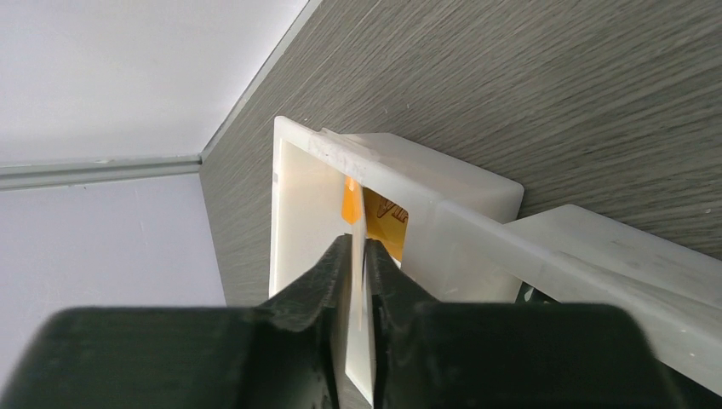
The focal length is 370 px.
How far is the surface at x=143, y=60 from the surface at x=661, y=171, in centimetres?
Estimated: 40.5 centimetres.
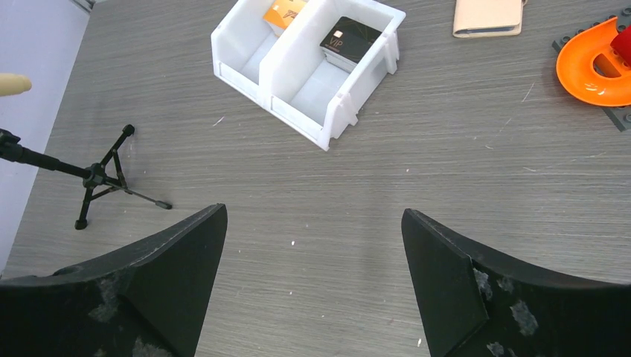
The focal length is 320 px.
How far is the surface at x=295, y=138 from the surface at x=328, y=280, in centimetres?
Estimated: 20.1 centimetres.
